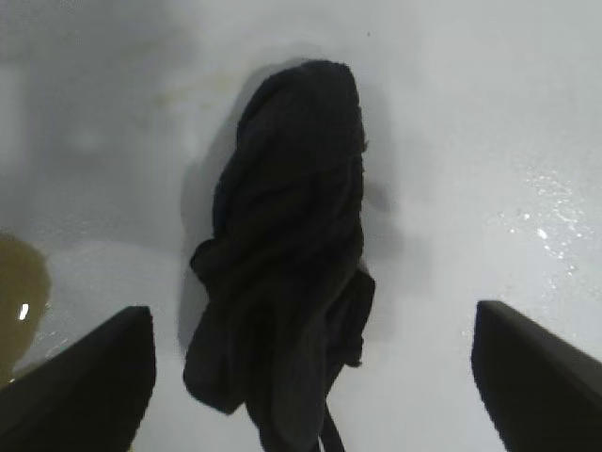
[request] I need to know which is nearer the camera, the spot at pixel 260,277 or the spot at pixel 360,88. Tell me briefly.
[reply] The spot at pixel 260,277 is nearer.
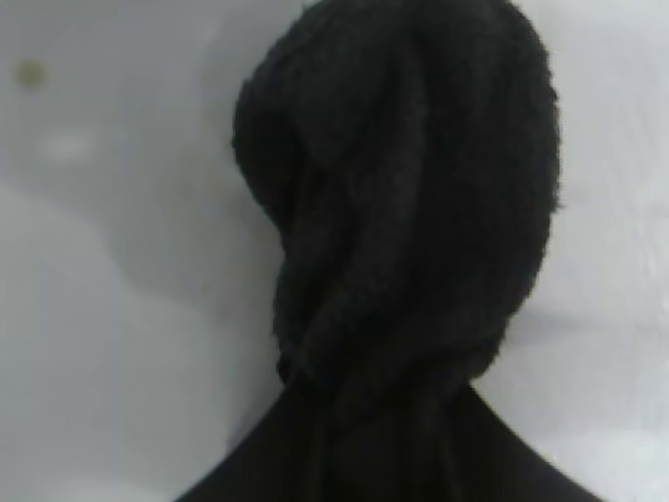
[request] I need to know which is nearer the camera, the spot at pixel 217,495 or the spot at pixel 581,334. Tell me briefly.
[reply] The spot at pixel 217,495 is nearer.
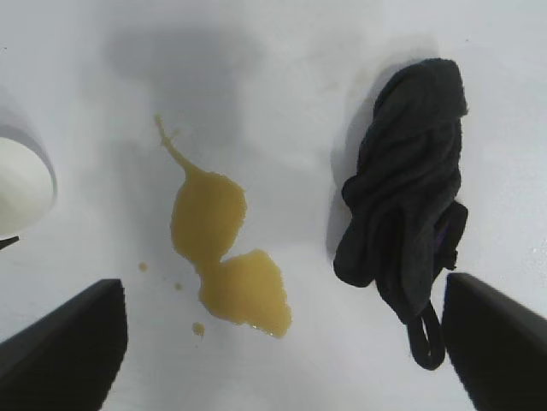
[request] I need to know which is nearer the camera, the spot at pixel 66,64 or the spot at pixel 349,192. Tell me briefly.
[reply] The spot at pixel 349,192 is nearer.
